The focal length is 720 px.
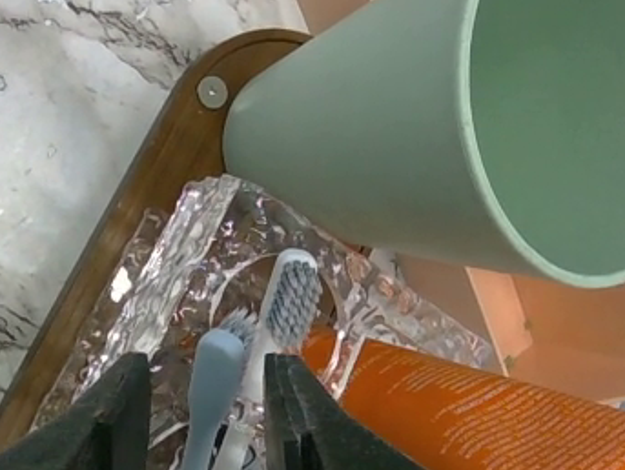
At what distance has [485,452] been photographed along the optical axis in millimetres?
152

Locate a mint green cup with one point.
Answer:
(474, 110)

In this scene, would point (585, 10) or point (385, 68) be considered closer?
point (385, 68)

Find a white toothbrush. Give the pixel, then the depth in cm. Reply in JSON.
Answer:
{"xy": [290, 301], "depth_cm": 16.6}

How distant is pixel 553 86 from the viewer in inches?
8.48

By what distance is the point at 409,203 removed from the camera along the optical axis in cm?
16.9

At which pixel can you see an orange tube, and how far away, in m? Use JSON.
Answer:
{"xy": [511, 427], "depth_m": 0.159}

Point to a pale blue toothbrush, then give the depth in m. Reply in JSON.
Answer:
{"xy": [204, 439], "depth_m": 0.161}

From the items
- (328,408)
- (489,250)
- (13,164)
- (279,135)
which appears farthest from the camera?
(13,164)

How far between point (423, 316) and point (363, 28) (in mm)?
78

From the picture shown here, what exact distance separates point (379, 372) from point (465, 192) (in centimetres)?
6.2

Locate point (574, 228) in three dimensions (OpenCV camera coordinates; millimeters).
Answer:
(67, -1, 193)

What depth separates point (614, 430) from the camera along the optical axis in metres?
0.15

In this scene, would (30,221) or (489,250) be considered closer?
(489,250)

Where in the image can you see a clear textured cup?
[174, 265]

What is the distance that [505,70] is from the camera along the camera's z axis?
0.22m

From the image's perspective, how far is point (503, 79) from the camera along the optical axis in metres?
0.23

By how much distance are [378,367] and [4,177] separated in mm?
141

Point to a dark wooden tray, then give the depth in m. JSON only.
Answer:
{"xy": [139, 204], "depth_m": 0.237}

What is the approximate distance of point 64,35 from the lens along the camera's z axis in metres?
0.25

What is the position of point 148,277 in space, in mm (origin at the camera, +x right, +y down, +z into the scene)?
(-42, 11, 181)

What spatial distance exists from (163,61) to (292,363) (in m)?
0.17

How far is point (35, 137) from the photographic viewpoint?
24.3 centimetres
